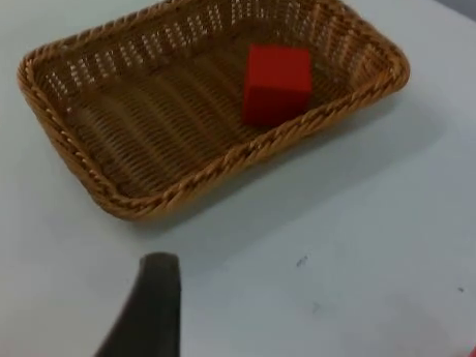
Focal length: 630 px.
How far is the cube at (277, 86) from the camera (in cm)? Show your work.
Physical size ≈ 5.2 cm
Edges: (244, 83), (311, 89)
Apparent size = √((311 − 244)² + (89 − 83)²) = 67 px
Depth = focal length × physical size ÷ apparent size = 630 × 5.2 ÷ 67 = 48.9 cm
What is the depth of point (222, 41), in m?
0.617
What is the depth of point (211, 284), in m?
0.461
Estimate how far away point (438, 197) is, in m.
0.513
